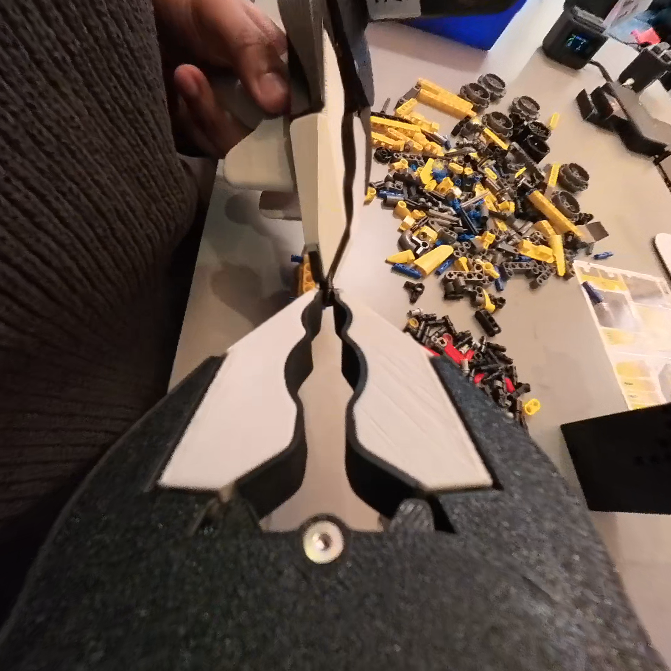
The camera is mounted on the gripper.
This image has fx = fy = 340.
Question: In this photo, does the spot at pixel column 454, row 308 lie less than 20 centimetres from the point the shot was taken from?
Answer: No.

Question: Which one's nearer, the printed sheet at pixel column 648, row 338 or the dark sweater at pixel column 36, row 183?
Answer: The dark sweater is nearer.

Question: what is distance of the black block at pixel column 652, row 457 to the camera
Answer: Around 19.8 centimetres.

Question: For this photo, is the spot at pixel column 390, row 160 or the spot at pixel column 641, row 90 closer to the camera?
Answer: Should be the spot at pixel column 390, row 160.

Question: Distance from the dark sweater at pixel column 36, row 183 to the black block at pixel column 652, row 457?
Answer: Close to 30.3 centimetres.

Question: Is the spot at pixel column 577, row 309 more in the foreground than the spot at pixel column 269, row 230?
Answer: No.

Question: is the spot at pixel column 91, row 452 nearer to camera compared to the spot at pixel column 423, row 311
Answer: Yes.

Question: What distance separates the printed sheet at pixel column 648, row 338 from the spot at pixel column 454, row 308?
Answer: Close to 21.1 centimetres.

